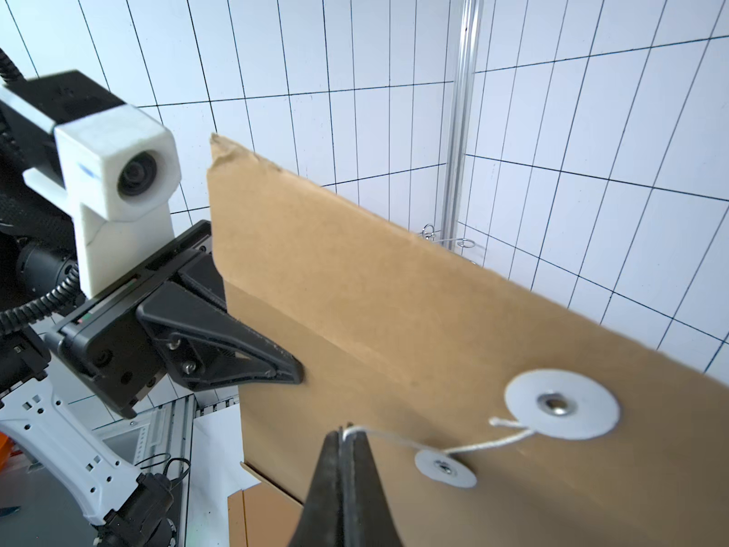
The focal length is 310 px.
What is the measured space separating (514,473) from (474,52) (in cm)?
77.5

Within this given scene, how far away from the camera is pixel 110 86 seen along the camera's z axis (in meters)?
0.446

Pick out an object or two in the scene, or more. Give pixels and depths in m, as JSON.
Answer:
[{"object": "small disc", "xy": [445, 467], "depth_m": 0.126}, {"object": "file bag", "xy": [391, 308], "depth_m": 0.091}, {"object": "large disc", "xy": [562, 404], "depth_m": 0.082}]

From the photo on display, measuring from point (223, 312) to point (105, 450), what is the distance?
1.388 ft

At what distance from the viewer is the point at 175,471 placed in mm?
574

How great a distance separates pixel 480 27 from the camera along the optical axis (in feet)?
2.135

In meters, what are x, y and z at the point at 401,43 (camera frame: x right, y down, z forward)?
(0.071, -0.431, 0.619)

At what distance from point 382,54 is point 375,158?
0.184 m

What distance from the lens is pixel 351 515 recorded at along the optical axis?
6.3 centimetres

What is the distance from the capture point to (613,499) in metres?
0.094

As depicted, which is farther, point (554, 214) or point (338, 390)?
point (554, 214)

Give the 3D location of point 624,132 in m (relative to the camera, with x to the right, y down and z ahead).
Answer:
(0.375, -0.190, 0.470)

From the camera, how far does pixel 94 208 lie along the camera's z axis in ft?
0.344

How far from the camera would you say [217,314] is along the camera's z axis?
0.147 meters

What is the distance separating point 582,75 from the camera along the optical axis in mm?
504

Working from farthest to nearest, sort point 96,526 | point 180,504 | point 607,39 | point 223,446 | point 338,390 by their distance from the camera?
point 223,446 > point 180,504 > point 607,39 > point 96,526 > point 338,390

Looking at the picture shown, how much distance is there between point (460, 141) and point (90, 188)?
0.770 metres

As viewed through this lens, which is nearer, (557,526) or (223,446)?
(557,526)
